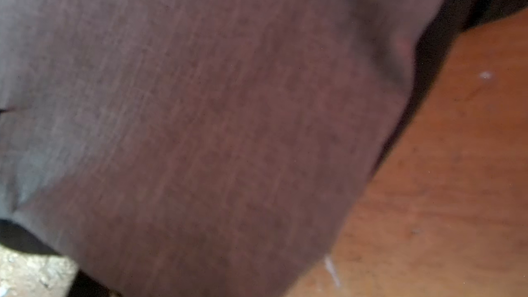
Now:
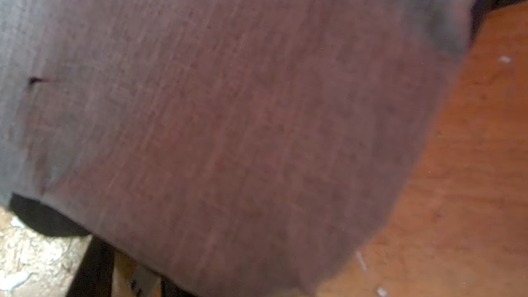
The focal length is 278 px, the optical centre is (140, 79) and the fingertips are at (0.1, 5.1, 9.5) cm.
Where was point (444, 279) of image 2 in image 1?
[416, 295]
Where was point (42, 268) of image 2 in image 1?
[20, 284]
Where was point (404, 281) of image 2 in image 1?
[376, 296]
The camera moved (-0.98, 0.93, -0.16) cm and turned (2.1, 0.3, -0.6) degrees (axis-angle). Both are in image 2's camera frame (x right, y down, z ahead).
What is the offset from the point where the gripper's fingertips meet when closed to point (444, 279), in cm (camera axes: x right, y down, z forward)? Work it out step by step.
Match in image 1: (416, 295)
Lens distortion: small
With the camera's turn undone = (416, 295) rotated by (-2.1, -0.3, 0.6) degrees = (419, 314)
Shift in y = 314 - 279 = 35 px
Pixels from centre = 314 - 79 = 235 px
Depth = (focal length * move down - pixels from centre * move ahead) / shift = (278 * 0.93 - 235 * (-0.16)) / 35 = (258.54 - (-37.6)) / 35 = 296.14 / 35 = 8.5 cm
Right of the camera ≈ 9.3 cm
Down from the camera ≈ 5.7 cm
From the fingertips = (right, down, depth) - fingertips = (9.3, 5.7, 8.5) - (0.1, 5.1, 9.5) = (9.2, 0.6, -1.0) cm
Between the fingers? no
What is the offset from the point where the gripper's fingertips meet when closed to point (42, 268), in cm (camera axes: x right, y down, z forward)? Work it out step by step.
Match in image 1: (20, 284)
Lens distortion: small
With the camera's turn undone = (20, 284) rotated by (-2.1, -0.3, 0.6) degrees = (13, 299)
Shift in y = 299 - 268 = 31 px
Pixels from centre = 299 - 79 = 220 px
Depth = (focal length * move down - pixels from centre * move ahead) / shift = (278 * 0.93 - 220 * (-0.16)) / 31 = (258.54 - (-35.2)) / 31 = 293.74 / 31 = 9.5 cm
Right of the camera ≈ -3.3 cm
Down from the camera ≈ 6.1 cm
From the fingertips = (right, down, depth) - fingertips = (-3.3, 6.1, 9.5) - (0.1, 5.1, 9.5) = (-3.4, 1.0, 0.0) cm
Between the fingers? maybe
